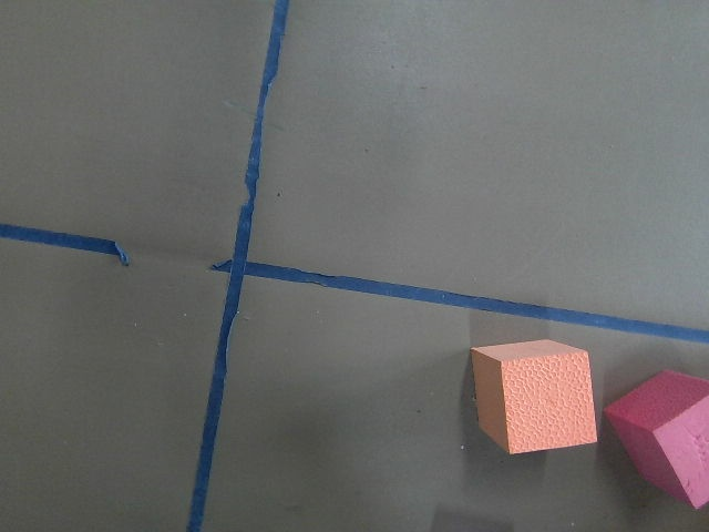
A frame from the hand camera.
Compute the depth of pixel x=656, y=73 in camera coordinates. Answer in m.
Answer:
0.402 m
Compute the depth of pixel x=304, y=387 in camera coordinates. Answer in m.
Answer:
0.378 m
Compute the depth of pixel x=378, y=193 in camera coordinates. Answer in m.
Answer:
0.384 m
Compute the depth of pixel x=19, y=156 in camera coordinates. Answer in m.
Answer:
0.365 m
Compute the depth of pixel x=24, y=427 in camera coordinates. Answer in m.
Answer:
0.363 m
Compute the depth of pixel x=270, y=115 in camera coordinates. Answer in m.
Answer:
0.379 m
